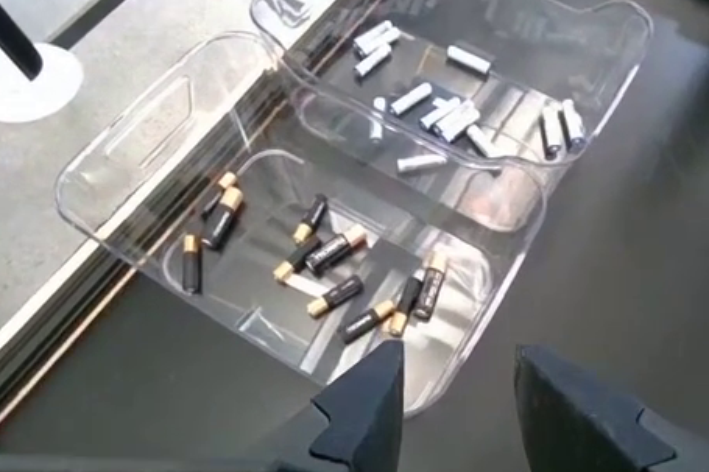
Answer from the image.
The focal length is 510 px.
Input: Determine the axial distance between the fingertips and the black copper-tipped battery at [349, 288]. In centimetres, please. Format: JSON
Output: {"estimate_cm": 24.9}
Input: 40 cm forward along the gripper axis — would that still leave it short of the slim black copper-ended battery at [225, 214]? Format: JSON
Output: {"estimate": false}
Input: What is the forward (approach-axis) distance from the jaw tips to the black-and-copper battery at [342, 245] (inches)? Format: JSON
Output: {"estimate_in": 10.8}
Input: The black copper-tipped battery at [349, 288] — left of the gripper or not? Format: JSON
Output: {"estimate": true}
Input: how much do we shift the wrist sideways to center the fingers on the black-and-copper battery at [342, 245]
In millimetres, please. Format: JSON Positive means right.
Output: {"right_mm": -66}
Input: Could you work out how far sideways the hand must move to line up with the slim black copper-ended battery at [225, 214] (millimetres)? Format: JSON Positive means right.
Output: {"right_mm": -157}
